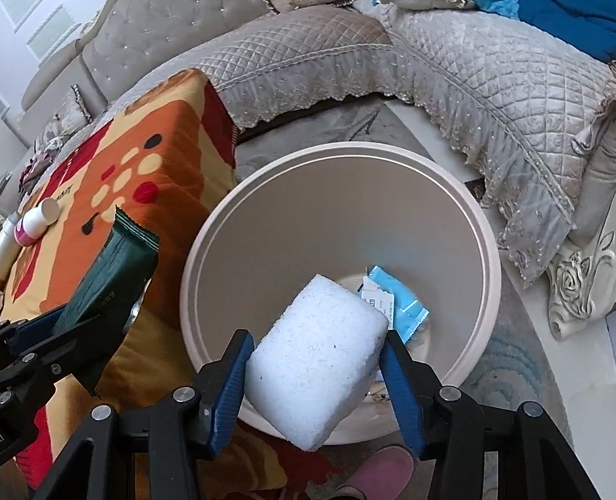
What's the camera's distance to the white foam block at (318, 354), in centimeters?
9.6 centimeters
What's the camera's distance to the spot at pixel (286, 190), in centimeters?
30.9 centimeters
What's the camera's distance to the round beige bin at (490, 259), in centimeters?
18.0 centimeters
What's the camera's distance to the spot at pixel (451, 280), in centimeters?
27.8 centimeters
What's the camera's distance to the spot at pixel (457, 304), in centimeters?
26.6 centimeters
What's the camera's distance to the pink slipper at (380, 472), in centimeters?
39.8 centimeters
